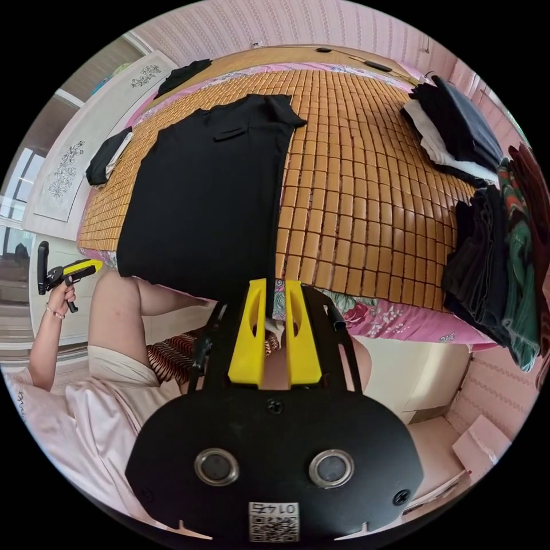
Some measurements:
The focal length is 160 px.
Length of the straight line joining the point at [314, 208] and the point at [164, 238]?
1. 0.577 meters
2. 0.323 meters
2
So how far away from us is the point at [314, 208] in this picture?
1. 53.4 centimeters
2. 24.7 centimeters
2
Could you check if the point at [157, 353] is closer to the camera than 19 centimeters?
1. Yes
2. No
2
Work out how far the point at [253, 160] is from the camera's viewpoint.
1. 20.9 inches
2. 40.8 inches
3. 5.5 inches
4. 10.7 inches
4
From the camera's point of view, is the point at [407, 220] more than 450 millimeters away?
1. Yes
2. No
2
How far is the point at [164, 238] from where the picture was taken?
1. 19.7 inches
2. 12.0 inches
2
